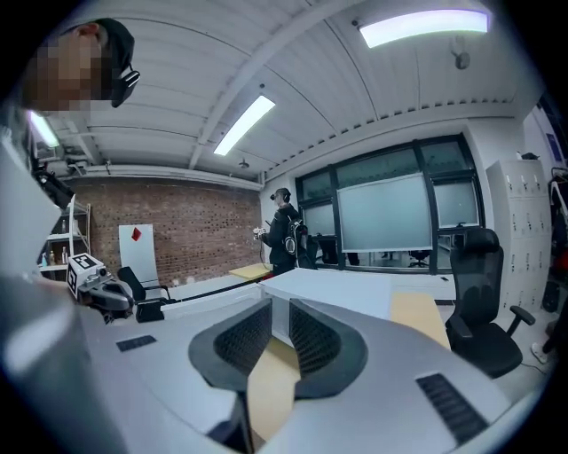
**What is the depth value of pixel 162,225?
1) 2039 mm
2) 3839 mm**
1

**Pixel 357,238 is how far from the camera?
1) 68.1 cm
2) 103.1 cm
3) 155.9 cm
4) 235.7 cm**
4

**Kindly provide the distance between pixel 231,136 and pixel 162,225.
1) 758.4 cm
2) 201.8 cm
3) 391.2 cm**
2

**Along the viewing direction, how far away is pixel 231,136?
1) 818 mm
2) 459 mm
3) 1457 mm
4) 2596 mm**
3

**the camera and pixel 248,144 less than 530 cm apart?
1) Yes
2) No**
1

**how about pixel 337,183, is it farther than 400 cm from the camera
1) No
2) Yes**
1

